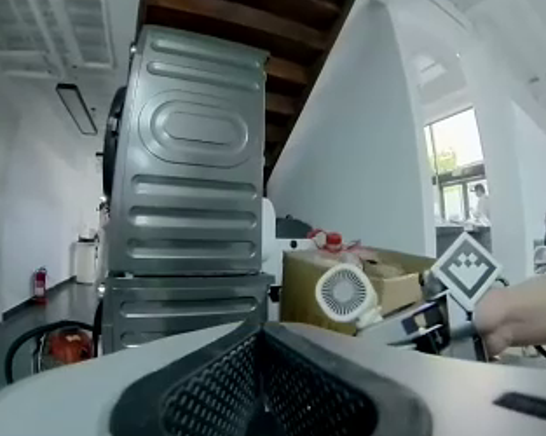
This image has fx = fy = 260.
- Distance of the spot at [349, 297] from the lens?
- 32.3 cm
- Quick one: how much further out is the spot at [293, 154] than the spot at [119, 264]?
- 160.8 cm
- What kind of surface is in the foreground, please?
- A smooth white tabletop.
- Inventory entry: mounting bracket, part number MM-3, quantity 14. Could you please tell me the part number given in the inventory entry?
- The part number is MM-3.
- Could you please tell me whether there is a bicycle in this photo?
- No, there isn't.
- Pick the farther one: the point near [346, 295] or the spot at [236, 227].
- the spot at [236, 227]
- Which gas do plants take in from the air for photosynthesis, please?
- Carbon dioxide.
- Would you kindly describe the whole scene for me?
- Two grey metal appliances with ribbed panels are stacked beneath a wooden staircase in a white-walled room. In front of them is a white surface, with a cardboard box, a round white grilled object and a sign with a diamond-shaped pattern nearby. A person's arm reaches in from the right, and a dark gripper shows at the bottom.
